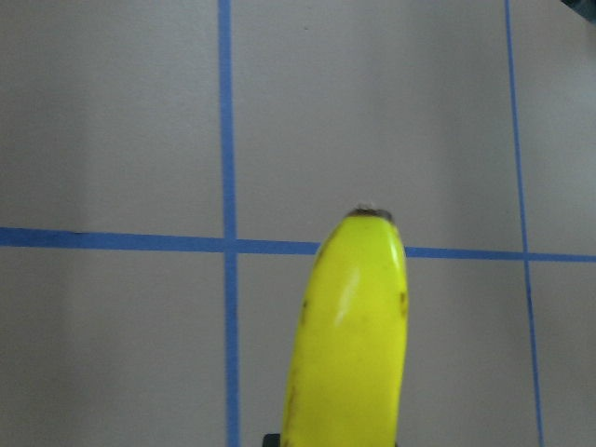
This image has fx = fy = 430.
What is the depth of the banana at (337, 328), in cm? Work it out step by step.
Real size ~ 3.3 cm
Edge pixels: (298, 324), (406, 336)
Apparent size = sqrt((406 - 298)**2 + (336 - 324)**2) = 109 px
Depth = focal length * real size / apparent size = 430 * 3.3 / 109 = 13.0 cm
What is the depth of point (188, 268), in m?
0.287
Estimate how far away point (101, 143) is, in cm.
26.4
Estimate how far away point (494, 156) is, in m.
0.510
